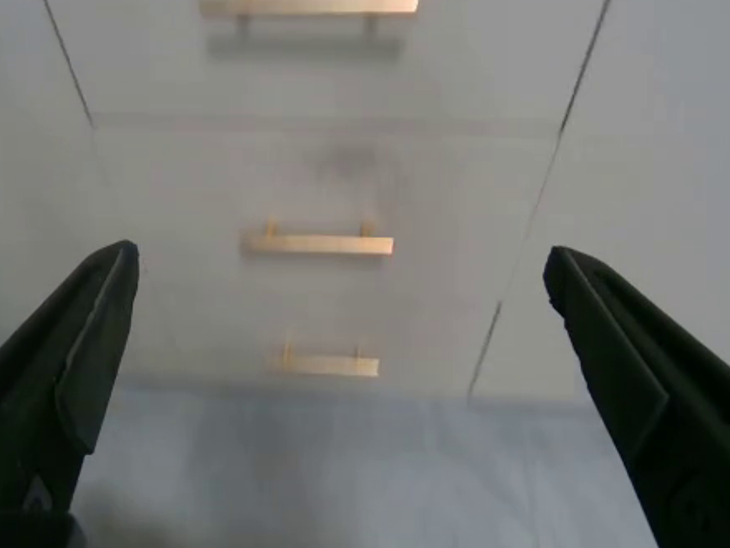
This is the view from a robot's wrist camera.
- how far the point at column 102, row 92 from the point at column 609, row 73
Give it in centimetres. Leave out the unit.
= 38.1
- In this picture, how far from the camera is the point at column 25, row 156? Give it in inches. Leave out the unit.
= 17.9
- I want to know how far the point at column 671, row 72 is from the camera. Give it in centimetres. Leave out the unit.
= 40.6
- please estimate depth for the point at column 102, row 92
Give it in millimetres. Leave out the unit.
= 407
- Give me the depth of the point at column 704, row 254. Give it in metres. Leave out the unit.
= 0.553
